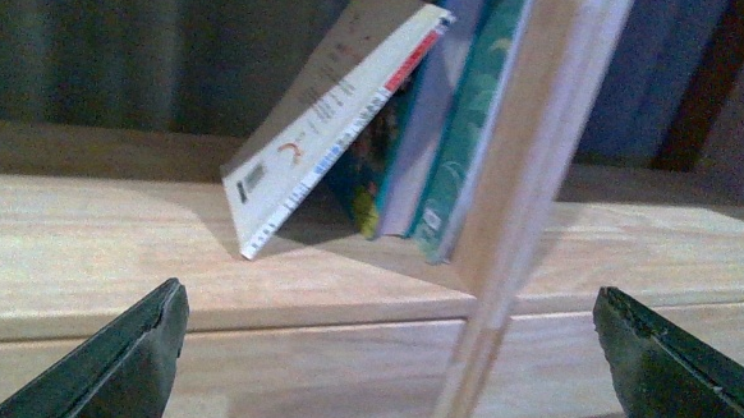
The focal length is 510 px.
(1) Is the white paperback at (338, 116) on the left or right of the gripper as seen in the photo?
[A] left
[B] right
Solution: [A] left
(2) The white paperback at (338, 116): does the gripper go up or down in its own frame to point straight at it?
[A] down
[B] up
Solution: [A] down
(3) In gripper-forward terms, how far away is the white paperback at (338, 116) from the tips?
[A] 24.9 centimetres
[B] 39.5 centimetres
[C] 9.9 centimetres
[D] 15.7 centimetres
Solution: [A] 24.9 centimetres
